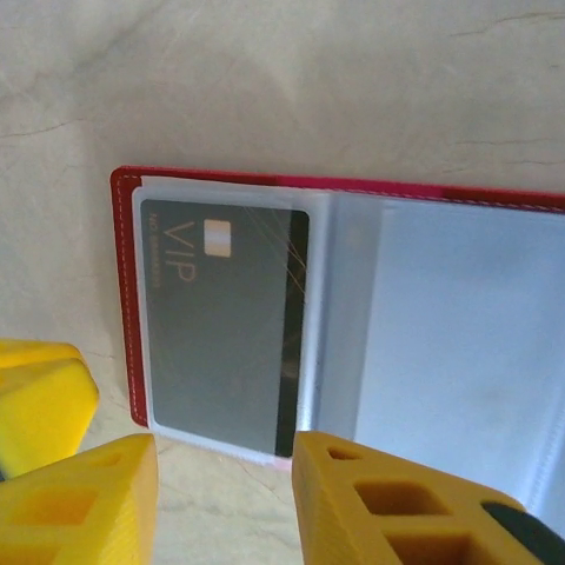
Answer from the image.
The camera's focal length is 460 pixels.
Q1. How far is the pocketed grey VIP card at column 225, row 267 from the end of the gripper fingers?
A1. 0.064 metres

